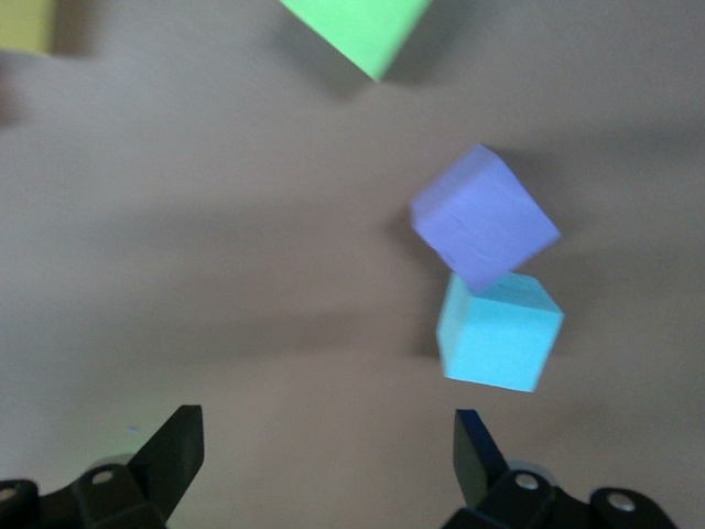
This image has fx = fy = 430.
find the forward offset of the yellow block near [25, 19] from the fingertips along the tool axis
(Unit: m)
It's 0.110m.
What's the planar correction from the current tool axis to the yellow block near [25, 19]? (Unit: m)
You'd move 0.188m to the left and 0.204m up.
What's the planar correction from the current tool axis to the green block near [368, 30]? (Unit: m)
Move 0.016m to the right and 0.174m up.
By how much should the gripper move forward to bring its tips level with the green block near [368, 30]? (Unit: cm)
About 5.7cm along the axis.
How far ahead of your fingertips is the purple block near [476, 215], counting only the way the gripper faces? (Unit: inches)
Around 3.2in forward.
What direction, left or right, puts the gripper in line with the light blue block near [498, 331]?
Should be right.
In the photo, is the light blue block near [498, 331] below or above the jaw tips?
The light blue block near [498, 331] appears above the jaw tips in the photo.
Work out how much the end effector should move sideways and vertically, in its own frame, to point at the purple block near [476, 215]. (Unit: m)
Move 0.077m to the right and 0.085m up.
